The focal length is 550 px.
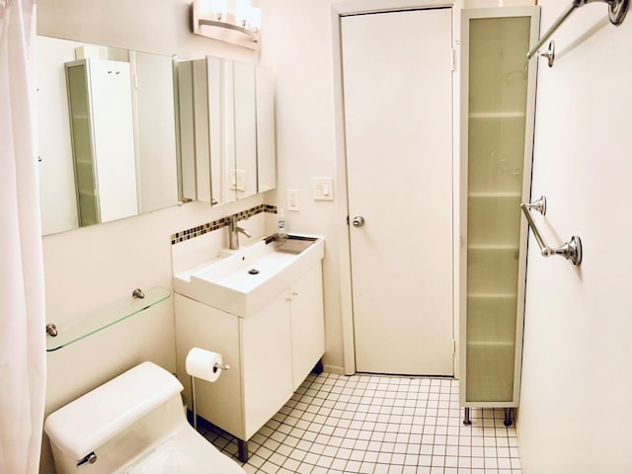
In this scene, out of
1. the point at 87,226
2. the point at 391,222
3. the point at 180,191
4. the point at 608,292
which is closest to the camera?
the point at 608,292

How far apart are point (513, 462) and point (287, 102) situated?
2.07 metres

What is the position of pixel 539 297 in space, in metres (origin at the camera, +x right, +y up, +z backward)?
(0.83, -0.23, -2.03)

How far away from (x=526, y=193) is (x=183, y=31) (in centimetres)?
162

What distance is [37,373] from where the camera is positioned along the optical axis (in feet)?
4.81

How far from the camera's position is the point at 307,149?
2973 mm

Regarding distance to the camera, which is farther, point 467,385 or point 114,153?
point 467,385

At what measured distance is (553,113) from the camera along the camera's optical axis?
1787 mm

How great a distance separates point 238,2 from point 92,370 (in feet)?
5.89

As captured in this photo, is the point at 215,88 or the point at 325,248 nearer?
the point at 215,88

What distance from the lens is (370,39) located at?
2.76 m

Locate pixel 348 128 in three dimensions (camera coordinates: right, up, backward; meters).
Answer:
(0.17, 0.57, -2.89)

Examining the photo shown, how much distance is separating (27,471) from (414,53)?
7.73 ft

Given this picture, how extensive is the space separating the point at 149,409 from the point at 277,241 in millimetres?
1303

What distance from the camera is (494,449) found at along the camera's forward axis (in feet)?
7.99

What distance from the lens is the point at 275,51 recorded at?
9.62 feet

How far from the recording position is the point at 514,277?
2395 mm

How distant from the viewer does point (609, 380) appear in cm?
111

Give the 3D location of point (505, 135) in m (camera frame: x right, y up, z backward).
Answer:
(0.78, 0.42, -2.27)

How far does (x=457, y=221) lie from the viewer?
2.82 metres

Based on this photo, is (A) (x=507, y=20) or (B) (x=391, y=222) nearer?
(A) (x=507, y=20)

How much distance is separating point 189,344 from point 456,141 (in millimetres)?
1628

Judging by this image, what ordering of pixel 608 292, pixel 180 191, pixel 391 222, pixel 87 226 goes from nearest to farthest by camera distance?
pixel 608 292 < pixel 87 226 < pixel 180 191 < pixel 391 222
